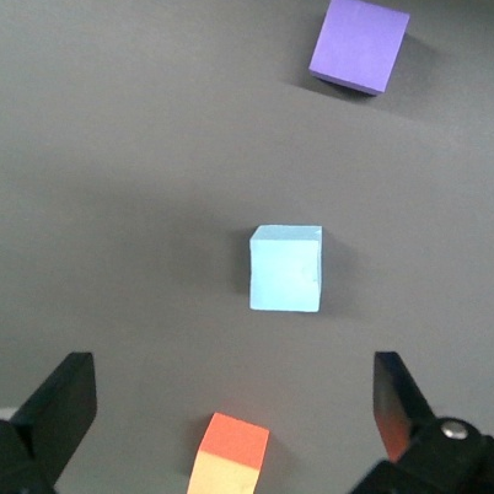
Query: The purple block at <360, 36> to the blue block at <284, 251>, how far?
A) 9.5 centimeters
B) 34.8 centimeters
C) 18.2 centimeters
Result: C) 18.2 centimeters
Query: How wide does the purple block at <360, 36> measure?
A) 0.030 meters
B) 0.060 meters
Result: B) 0.060 meters
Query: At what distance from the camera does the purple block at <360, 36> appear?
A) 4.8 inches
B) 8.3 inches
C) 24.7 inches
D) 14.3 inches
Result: D) 14.3 inches
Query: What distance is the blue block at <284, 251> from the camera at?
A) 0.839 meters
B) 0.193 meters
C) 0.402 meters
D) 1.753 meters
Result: C) 0.402 meters
